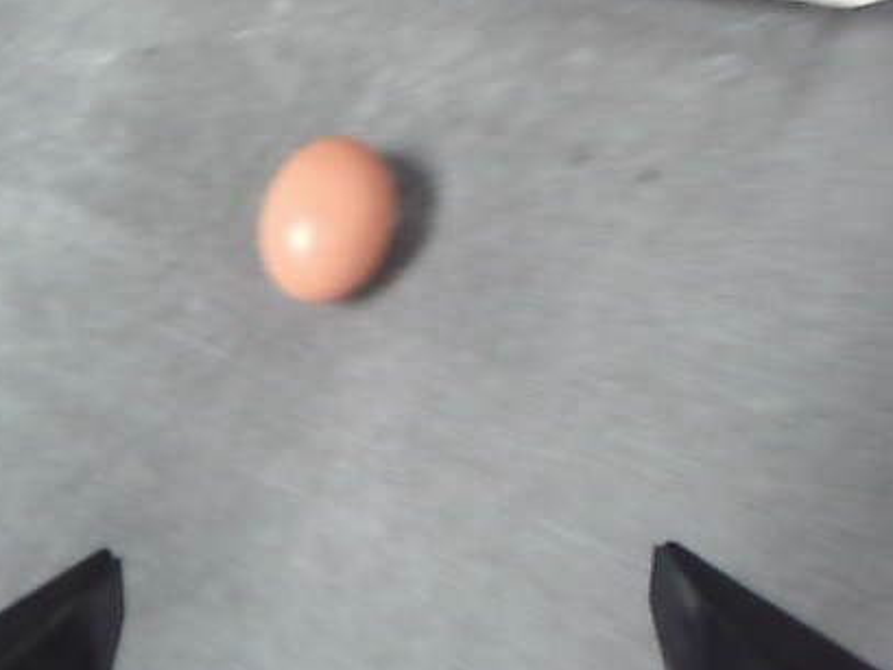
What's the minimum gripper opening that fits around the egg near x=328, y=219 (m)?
0.046 m.

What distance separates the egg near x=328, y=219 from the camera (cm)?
31.8 cm.

